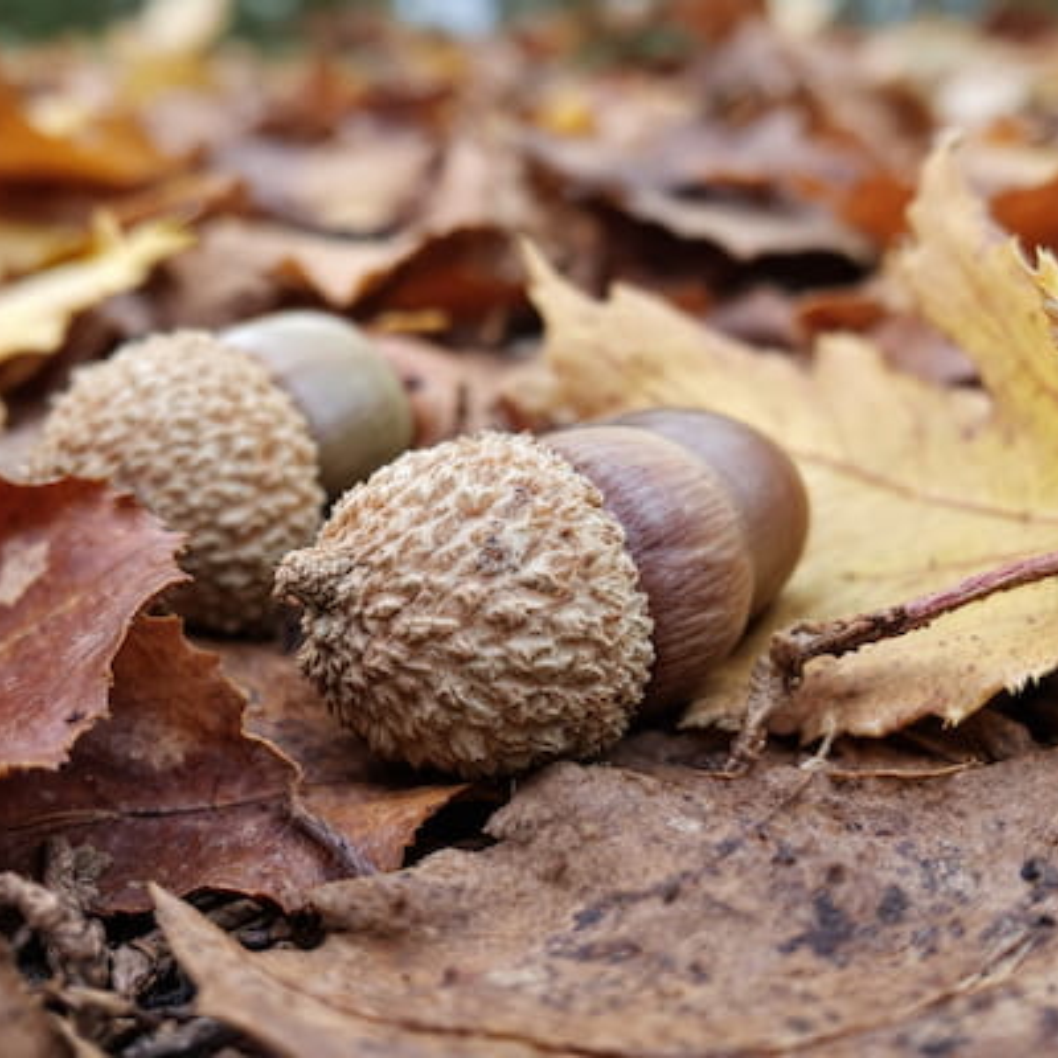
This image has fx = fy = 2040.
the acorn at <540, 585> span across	2.2 cm
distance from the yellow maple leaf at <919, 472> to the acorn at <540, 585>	3.8 cm
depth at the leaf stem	13.0 cm
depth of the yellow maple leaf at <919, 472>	15.5 cm
